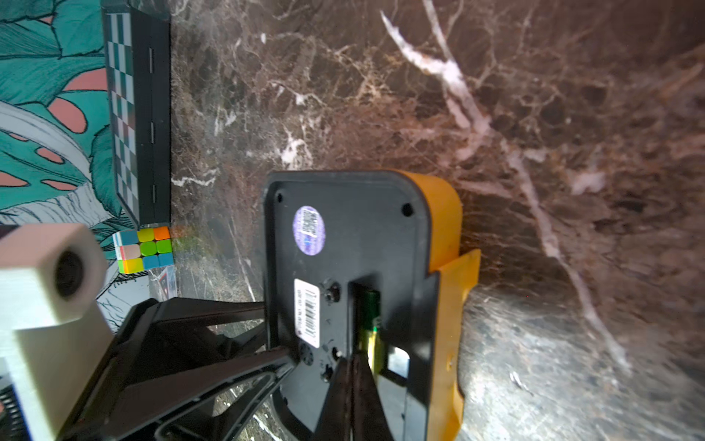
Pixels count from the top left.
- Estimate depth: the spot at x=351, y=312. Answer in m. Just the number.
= 0.108
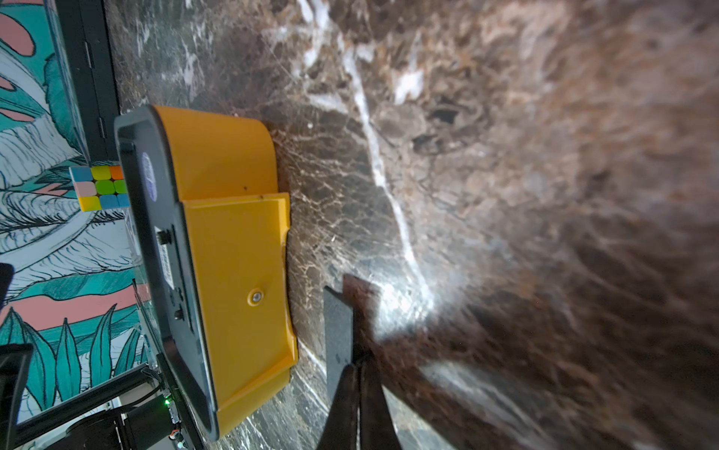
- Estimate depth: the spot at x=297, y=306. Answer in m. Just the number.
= 0.128
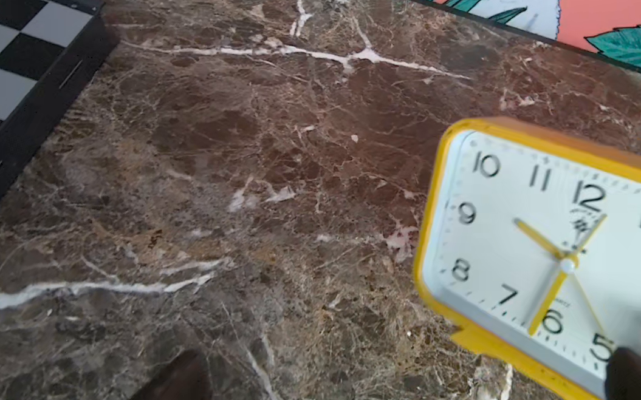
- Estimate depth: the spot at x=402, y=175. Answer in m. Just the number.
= 0.322
